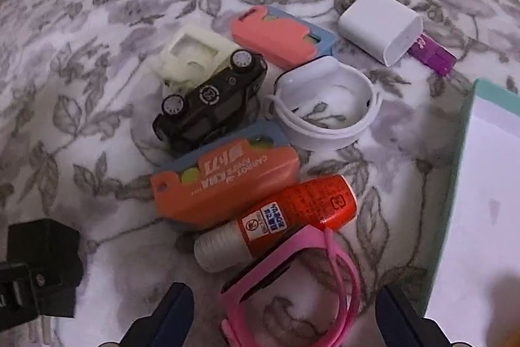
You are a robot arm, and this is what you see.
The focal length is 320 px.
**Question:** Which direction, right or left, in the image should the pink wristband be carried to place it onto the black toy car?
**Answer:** left

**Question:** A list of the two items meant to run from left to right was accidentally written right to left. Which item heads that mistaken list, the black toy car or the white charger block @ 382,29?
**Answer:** the white charger block

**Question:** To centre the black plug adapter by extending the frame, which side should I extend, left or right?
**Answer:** left

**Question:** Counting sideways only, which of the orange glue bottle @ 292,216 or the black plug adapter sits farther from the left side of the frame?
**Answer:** the orange glue bottle

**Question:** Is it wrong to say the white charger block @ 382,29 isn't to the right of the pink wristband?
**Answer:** yes

